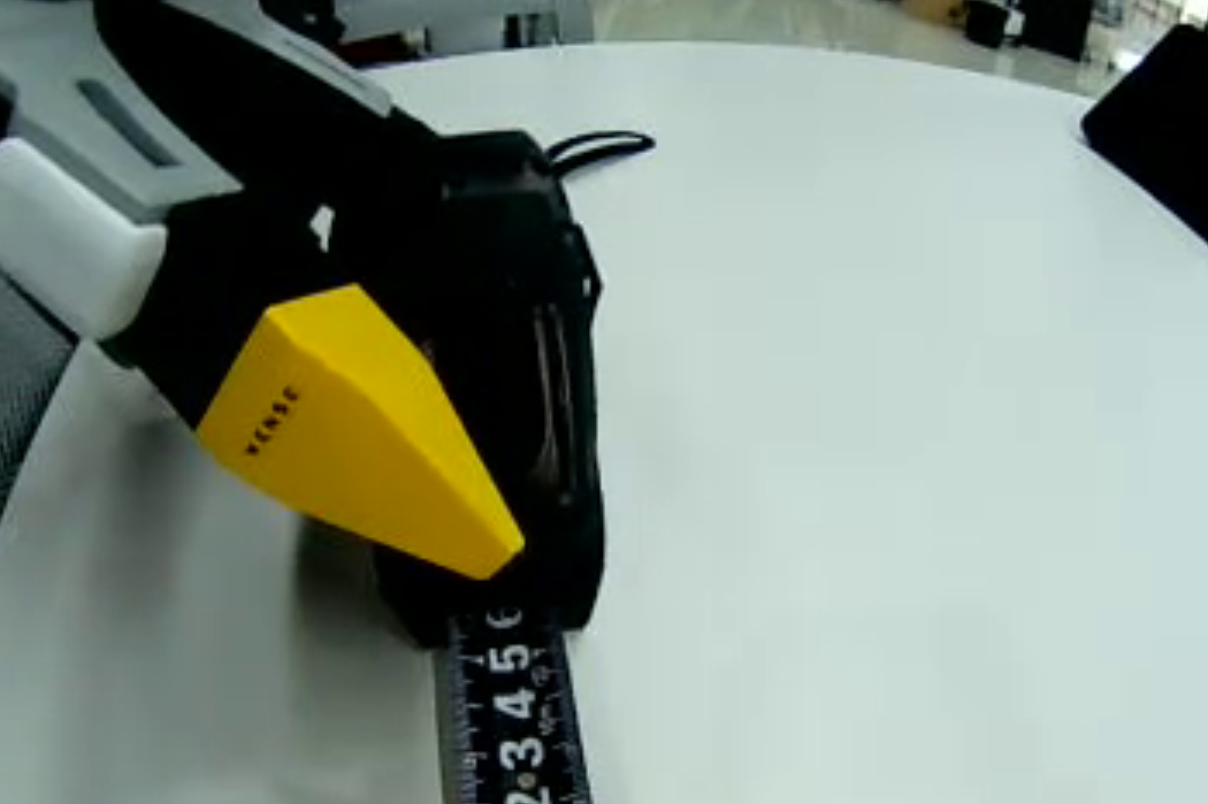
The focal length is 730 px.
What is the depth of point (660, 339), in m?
0.21
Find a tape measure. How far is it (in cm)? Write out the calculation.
Location: (509, 722)
Opposite edges: (451, 780), (580, 758)
Span in the image = sqrt((580 - 451)^2 + (780 - 758)^2) = 131 px
Physical span ≈ 2.3 cm
Depth = focal length * physical span / span in the image = 730 * 2.3 / 131 = 12.8 cm
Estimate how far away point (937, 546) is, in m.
0.16
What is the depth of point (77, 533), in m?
0.18
